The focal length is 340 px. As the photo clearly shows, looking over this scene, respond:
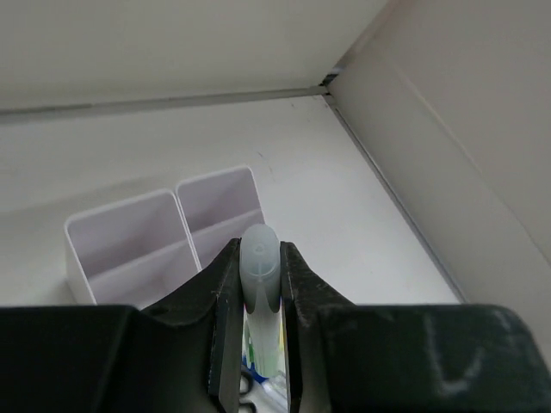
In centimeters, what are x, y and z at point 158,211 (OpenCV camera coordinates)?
(-11.7, 0.0, 33.1)

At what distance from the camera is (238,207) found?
40.8 cm

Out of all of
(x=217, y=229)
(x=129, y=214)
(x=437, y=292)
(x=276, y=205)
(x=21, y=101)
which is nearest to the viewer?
(x=129, y=214)

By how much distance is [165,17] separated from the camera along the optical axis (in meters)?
0.420

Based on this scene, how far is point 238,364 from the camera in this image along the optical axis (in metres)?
0.098

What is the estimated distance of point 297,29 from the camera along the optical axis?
57.5 centimetres

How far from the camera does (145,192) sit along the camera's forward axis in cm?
45.1

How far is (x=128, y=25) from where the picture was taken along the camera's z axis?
404mm

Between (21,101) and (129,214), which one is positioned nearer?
(129,214)

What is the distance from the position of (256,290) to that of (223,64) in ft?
1.741

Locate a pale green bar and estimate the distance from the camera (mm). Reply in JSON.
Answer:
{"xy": [260, 285], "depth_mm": 114}

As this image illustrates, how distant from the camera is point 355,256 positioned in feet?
1.936

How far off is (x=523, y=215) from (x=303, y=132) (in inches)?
17.79

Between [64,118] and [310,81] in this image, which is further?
[310,81]

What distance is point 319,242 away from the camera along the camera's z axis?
0.565 metres

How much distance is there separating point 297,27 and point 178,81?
0.221 metres

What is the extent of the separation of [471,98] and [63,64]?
682 millimetres

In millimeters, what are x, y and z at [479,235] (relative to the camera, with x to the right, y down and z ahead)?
(420, 50, 697)
